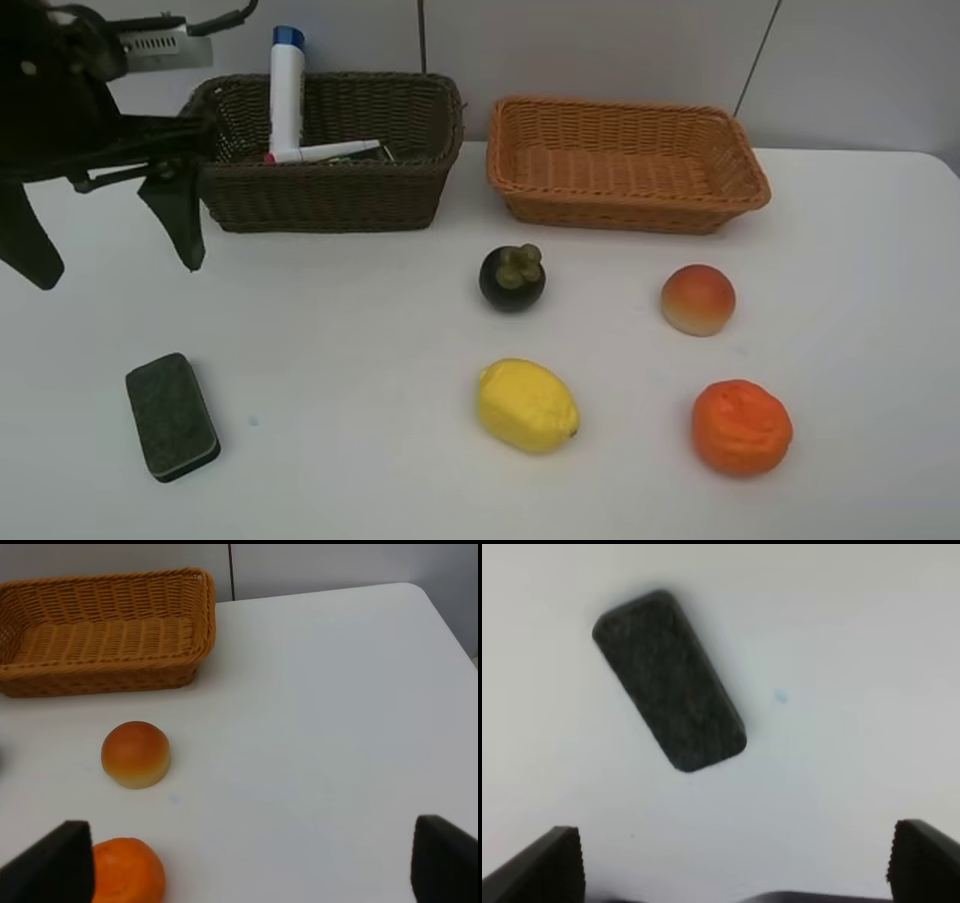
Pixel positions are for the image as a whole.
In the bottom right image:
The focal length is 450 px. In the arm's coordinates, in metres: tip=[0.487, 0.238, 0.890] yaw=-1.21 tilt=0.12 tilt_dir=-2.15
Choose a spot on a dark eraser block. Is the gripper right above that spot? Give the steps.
Dark eraser block: at (668, 681)
Spot straight below the gripper: (708, 638)
Gap right in the image ~ -0.026 m
Gap up in the image ~ -0.020 m
Image right, in the arm's axes = (cos(yaw), sin(yaw)) = (cos(-1.21), sin(-1.21)) = (0.353, -0.936)
Image up, in the arm's axes = (-sin(yaw), cos(yaw)) = (0.936, 0.353)
Move = gap right * image right + gap up * image up = -0.026 * (0.353, -0.936) + (-0.020) * (0.936, 0.353) = (-0.028, 0.017) m
Goal = tip + move = (0.487, 0.238) + (-0.028, 0.017) = (0.459, 0.255) m
Length of the move = sqrt((-0.028)**2 + 0.017**2) = 0.033 m
Lined up (within 0.02 m)? 0.033 >= 0.02, so no
